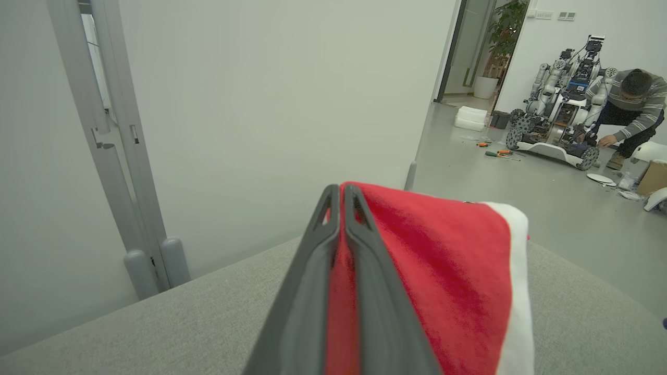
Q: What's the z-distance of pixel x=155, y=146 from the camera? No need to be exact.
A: 476 millimetres
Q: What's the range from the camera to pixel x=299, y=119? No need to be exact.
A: 661 millimetres
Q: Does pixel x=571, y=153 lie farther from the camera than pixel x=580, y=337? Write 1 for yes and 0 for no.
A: 1
